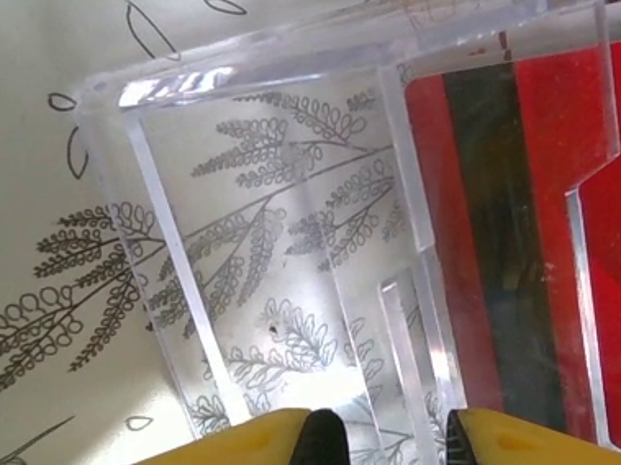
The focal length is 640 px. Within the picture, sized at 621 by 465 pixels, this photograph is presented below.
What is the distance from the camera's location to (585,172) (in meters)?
0.097

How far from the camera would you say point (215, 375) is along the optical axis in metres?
0.111

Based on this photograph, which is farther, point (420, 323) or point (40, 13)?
point (420, 323)

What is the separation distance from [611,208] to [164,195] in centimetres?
7.1

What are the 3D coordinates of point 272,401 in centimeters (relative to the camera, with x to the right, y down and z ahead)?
(-0.7, 3.1, 11.9)

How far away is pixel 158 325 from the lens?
104 millimetres

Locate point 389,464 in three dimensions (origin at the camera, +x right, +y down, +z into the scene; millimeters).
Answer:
(17, 50, 138)

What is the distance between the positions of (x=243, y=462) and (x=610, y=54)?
0.248ft

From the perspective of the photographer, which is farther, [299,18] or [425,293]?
[425,293]

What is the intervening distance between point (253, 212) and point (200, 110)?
1.9 cm

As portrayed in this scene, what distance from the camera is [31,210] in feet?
0.298

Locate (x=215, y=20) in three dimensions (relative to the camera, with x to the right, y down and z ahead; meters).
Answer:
(-0.015, -0.034, 0.102)

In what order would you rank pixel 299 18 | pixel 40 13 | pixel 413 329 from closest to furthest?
pixel 40 13
pixel 299 18
pixel 413 329

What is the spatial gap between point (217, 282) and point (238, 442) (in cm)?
3.3

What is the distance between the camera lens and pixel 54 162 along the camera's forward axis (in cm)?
9.2

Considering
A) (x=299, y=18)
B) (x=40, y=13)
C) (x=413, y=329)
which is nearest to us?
(x=40, y=13)

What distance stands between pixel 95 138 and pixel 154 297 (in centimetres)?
2.6

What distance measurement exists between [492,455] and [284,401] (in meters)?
0.054

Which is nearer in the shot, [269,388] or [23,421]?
[23,421]

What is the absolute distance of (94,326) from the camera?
9.8 centimetres

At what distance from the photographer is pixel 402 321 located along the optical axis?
0.439 feet

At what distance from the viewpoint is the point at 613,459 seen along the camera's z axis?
0.232ft

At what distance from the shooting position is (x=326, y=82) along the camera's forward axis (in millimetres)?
115
